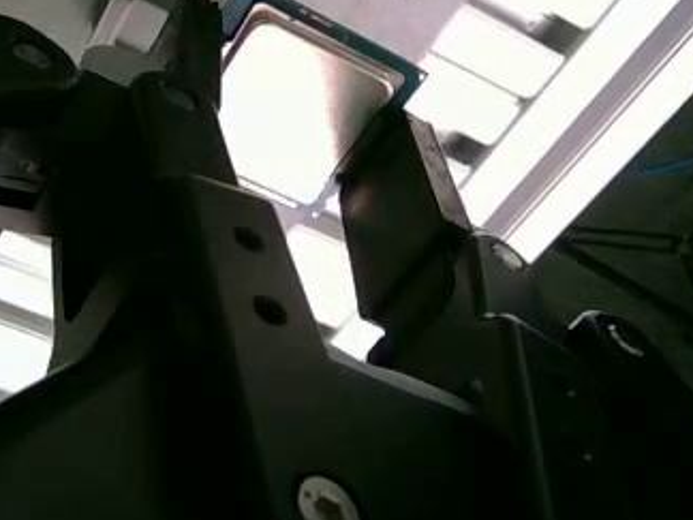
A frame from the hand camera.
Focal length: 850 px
In this picture, how far from the camera is the surface at (345, 486)? Reply in plain English.
Approximately 7.2 cm.
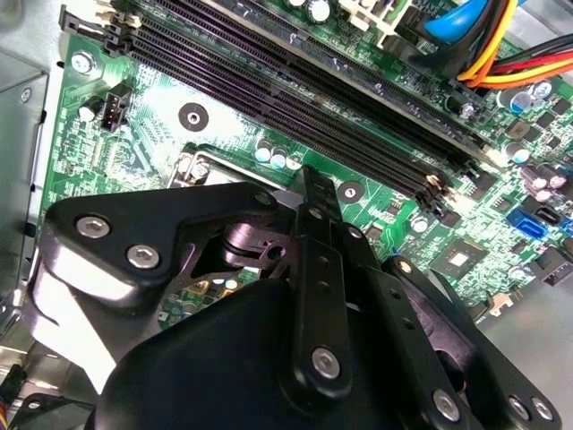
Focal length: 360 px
In this picture, how far from the camera is the surface at (32, 246)? Reply in plain English.
Approximately 18.8 cm.
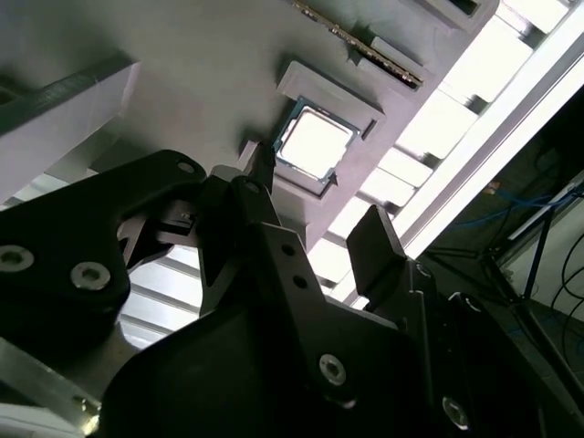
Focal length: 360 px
In this picture, how far from the camera is the surface at (311, 182)? Reply in plain English.
Approximately 21.4 cm.
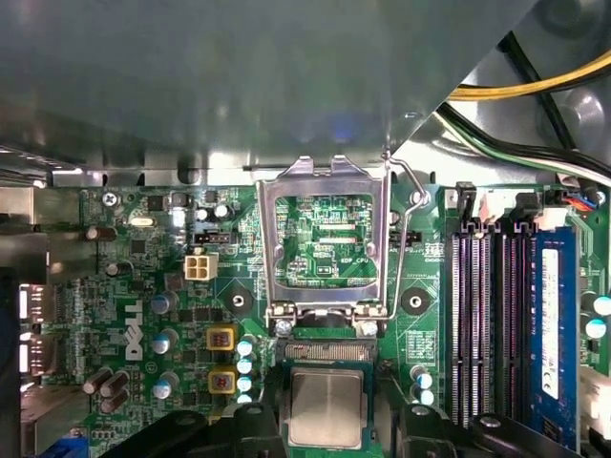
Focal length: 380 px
In this picture, how far from the camera is the surface at (129, 354)? Reply in plain English.
Approximately 16.4 cm.
